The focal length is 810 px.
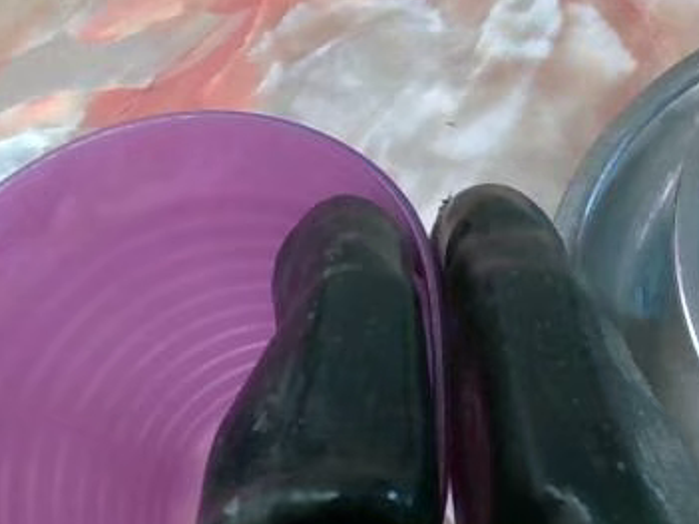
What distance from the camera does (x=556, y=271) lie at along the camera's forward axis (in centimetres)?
7.7

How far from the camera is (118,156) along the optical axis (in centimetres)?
11.4

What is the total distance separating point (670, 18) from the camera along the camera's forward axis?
0.249 m

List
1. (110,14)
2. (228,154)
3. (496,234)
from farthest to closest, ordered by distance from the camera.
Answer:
(110,14) → (228,154) → (496,234)

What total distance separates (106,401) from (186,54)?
178 millimetres

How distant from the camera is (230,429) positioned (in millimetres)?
66

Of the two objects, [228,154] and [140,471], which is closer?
[228,154]

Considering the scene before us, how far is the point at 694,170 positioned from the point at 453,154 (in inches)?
3.97

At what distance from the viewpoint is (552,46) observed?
9.84 inches

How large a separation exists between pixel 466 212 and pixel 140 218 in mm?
54

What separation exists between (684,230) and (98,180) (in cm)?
8.8

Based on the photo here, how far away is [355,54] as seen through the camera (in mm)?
265

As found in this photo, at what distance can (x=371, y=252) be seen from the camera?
7.9 cm

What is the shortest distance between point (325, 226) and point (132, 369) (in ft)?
0.207

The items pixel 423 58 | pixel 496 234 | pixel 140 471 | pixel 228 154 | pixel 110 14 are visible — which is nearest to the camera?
pixel 496 234

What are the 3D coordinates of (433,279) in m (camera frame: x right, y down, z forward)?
(0.009, 0.002, 0.089)

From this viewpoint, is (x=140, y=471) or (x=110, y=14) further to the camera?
(x=110, y=14)

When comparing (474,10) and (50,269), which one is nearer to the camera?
(50,269)

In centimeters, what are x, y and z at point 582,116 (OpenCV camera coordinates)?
(6.6, -4.1, 22.8)

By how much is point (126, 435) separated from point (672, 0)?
0.214 m

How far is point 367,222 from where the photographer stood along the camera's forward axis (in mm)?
88

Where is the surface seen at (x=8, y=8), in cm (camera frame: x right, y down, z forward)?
(-13.3, -9.8, 32.8)

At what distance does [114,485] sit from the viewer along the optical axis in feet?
0.438
